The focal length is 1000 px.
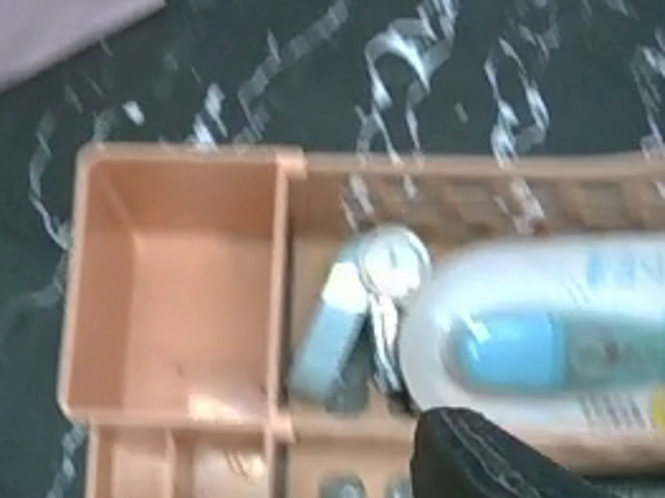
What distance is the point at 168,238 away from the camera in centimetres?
38.6

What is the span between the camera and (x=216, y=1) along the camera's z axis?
0.418 meters

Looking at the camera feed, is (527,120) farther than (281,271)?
Yes

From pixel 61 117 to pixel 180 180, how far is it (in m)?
0.103

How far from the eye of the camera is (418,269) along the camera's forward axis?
355 mm

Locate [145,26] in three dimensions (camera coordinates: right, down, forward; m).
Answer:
(-0.078, -0.092, 0.414)

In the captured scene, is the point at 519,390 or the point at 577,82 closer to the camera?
the point at 519,390

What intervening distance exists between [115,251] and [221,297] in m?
0.052

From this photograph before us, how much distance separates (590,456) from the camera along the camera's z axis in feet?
1.118

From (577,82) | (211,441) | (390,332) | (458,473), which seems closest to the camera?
(458,473)

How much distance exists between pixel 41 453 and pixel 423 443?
25.9 centimetres

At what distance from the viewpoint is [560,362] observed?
0.337 m

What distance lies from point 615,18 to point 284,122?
0.458 ft

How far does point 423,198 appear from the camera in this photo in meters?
0.334

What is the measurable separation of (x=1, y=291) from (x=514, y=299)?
0.196 metres

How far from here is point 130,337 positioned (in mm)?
374

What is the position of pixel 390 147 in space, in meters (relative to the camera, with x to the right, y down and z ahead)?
(0.022, -0.040, 0.402)

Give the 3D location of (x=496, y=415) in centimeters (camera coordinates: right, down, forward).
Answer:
(5.6, 5.8, 34.7)

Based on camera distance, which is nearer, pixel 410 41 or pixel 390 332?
pixel 390 332

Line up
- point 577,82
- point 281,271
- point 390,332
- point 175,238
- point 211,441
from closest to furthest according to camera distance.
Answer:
point 281,271
point 211,441
point 390,332
point 175,238
point 577,82

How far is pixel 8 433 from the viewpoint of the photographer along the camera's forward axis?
369 millimetres

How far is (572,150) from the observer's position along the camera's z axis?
0.404m

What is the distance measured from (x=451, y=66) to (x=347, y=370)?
0.136 metres
